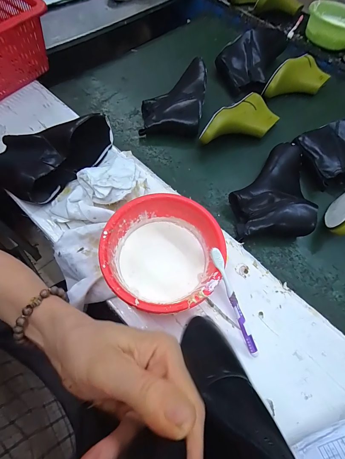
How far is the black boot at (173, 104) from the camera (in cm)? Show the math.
Edge pixels: (194, 58), (194, 137)
Actual size parallel to the image plane: about 20.9 cm
Apparent size = 137 - 58 = 79 px
Focal length: about 240 px
Distance = focal length * actual size / apparent size = 240 * 20.9 / 79 = 63.5 cm
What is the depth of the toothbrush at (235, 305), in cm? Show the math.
Edge pixels: (213, 247), (253, 356)
Actual size parallel to the image plane: about 17.6 cm
Apparent size = sqrt((253 - 213)^2 + (356 - 247)^2) = 116 px
Distance = focal length * actual size / apparent size = 240 * 17.6 / 116 = 36.4 cm
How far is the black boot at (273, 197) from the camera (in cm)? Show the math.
Edge pixels: (284, 143), (284, 237)
Actual size parallel to the image plane: about 20.7 cm
Apparent size = 237 - 143 = 94 px
Distance = focal length * actual size / apparent size = 240 * 20.7 / 94 = 52.9 cm
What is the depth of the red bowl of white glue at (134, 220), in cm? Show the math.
Edge pixels: (98, 253), (227, 253)
Actual size parallel to the image plane: about 21.7 cm
Apparent size = 227 - 98 = 129 px
Distance = focal length * actual size / apparent size = 240 * 21.7 / 129 = 40.4 cm
